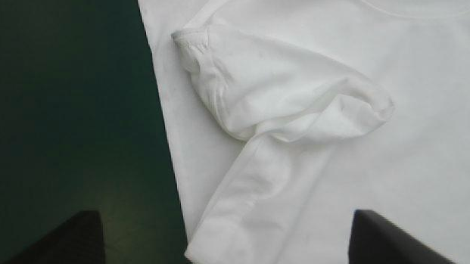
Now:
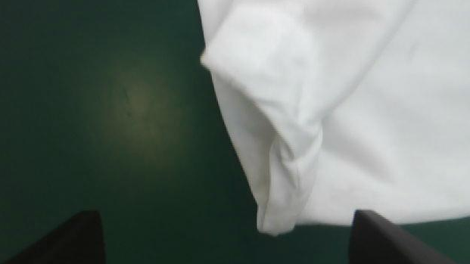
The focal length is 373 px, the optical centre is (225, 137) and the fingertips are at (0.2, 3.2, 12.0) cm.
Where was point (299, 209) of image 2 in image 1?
out of view
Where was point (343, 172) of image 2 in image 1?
out of view
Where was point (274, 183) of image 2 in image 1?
out of view
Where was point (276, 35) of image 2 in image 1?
[227, 236]
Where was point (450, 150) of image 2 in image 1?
out of view
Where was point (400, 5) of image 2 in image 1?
[291, 221]
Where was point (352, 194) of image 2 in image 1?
out of view
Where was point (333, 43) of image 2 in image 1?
[259, 240]
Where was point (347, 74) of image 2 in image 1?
[268, 259]
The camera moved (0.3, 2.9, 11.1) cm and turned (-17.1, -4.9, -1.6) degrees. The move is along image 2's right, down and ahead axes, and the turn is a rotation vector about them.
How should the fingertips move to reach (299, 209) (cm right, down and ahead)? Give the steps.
Same point in image 1: out of view, so can't triangulate
Estimated depth ≈ 16.6 cm
Right of the camera = (x - centre x) · depth / focal length = (299 - 225) · 16.6 / 373 = 3.3 cm
Down from the camera = (y - centre y) · depth / focal length = (209 - 137) · 16.6 / 373 = 3.2 cm
From the fingertips = (right, down, depth) - fingertips = (3.3, 3.2, 16.6) - (0.2, 3.2, 12.0) = (3.1, 0.0, 4.6) cm
Would the fingertips close on that exact spot? no
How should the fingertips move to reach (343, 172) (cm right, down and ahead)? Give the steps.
Same point in image 1: out of view, so can't triangulate
Estimated depth ≈ 16.8 cm
Right of the camera = (x - centre x) · depth / focal length = (343 - 225) · 16.8 / 373 = 5.3 cm
Down from the camera = (y - centre y) · depth / focal length = (172 - 137) · 16.8 / 373 = 1.6 cm
From the fingertips = (right, down, depth) - fingertips = (5.3, 1.6, 16.8) - (0.2, 3.2, 12.0) = (5.1, -1.6, 4.8) cm
Would the fingertips close on that exact spot? no
